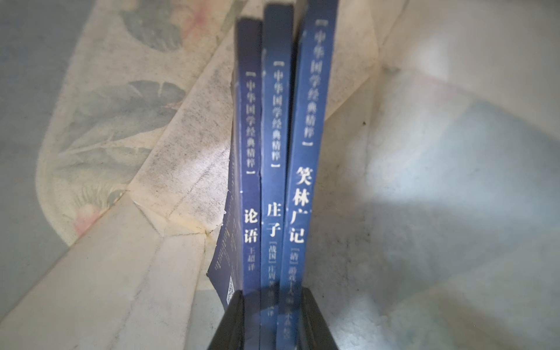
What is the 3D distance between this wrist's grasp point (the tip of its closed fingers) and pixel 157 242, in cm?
12.6

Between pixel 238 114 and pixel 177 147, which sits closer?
pixel 238 114

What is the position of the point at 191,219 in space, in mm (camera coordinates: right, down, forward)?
(-80, 35, 194)

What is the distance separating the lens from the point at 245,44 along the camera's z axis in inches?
2.54

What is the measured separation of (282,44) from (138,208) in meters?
0.182

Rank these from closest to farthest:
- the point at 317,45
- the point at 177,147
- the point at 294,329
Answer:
the point at 317,45
the point at 294,329
the point at 177,147

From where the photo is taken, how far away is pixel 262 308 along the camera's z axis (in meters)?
0.091

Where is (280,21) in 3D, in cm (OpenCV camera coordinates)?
(0.2, -4.8, 6.3)

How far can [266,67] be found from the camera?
0.216 ft

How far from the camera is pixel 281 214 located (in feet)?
0.265

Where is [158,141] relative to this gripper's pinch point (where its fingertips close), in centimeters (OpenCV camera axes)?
(-9.7, -8.3, 6.9)

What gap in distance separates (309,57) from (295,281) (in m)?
0.082

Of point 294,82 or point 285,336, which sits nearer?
point 294,82

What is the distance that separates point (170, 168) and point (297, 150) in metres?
0.140

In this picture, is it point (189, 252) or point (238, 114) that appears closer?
point (238, 114)

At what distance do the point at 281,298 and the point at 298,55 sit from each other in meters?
0.091

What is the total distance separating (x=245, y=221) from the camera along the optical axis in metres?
0.082

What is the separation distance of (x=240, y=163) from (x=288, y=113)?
0.025 meters

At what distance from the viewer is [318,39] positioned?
6.3cm

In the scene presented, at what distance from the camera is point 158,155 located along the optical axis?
16.8 centimetres

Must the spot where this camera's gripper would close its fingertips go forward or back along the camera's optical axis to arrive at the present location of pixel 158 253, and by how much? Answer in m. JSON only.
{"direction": "forward", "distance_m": 0.070}

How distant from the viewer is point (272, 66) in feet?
0.216

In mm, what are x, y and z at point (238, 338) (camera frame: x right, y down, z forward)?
(-12, 52, 70)

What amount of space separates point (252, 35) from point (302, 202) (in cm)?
5.8

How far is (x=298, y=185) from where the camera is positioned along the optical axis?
0.077 m

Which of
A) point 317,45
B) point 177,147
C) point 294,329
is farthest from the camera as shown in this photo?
point 177,147
